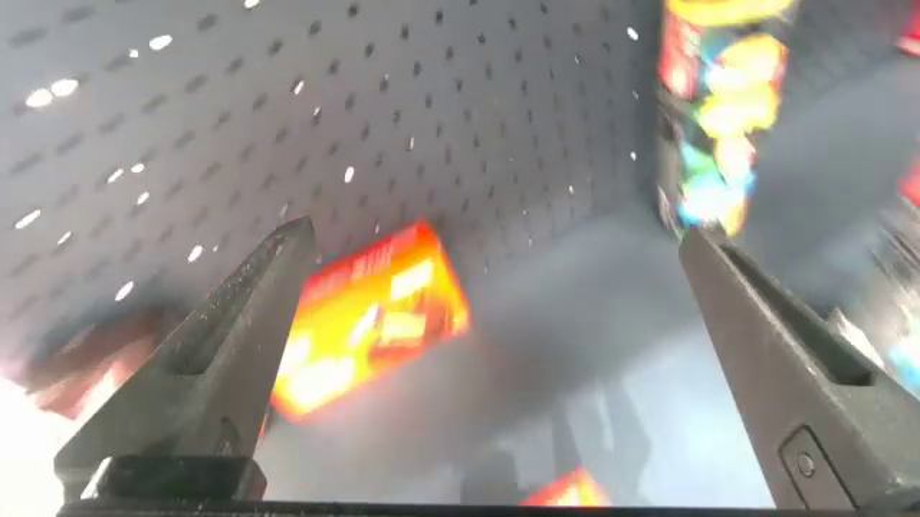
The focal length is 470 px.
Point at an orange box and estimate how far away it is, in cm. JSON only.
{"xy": [384, 306], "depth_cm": 36.6}
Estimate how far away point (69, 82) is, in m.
0.237
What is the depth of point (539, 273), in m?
0.439
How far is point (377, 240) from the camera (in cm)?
38.0
